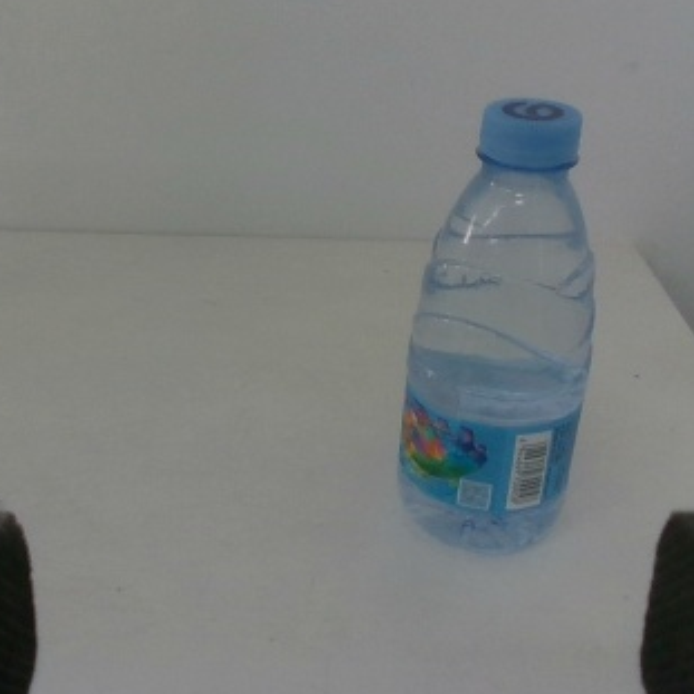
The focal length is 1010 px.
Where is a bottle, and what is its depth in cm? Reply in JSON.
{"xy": [503, 322], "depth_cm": 33.6}
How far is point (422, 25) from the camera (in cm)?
58.2
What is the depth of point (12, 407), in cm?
46.2
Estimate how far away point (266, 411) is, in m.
0.46
